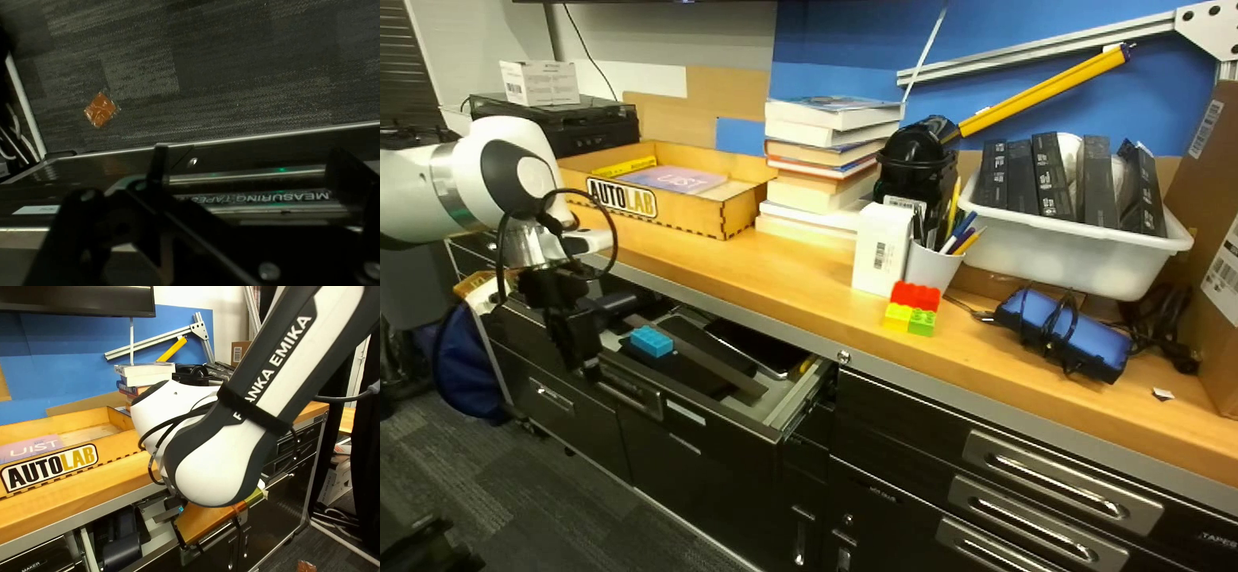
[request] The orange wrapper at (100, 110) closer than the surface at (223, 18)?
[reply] no
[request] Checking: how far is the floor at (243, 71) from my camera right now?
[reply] about 104.1 cm
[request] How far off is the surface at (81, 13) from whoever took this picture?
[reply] about 118.7 cm
